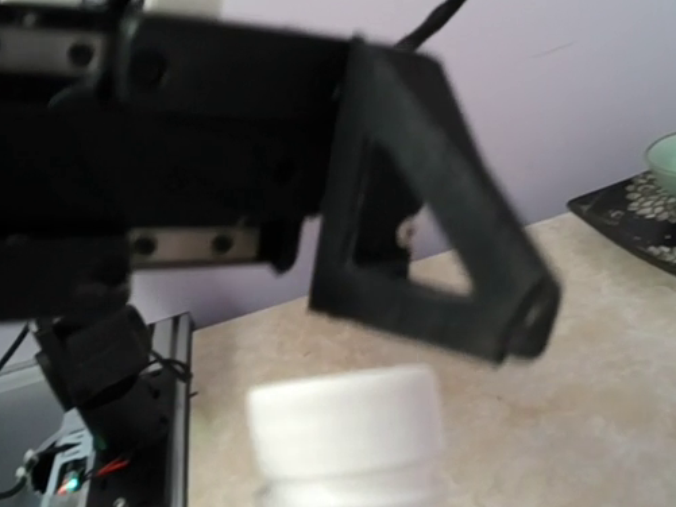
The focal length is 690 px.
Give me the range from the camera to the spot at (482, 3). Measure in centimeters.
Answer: 70.7 cm
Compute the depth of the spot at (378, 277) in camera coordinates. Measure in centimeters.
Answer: 14.7 cm
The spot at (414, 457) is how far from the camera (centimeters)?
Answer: 8.2 cm
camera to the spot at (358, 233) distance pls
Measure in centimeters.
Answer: 15.3 cm
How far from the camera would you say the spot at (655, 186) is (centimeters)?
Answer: 73.2 cm
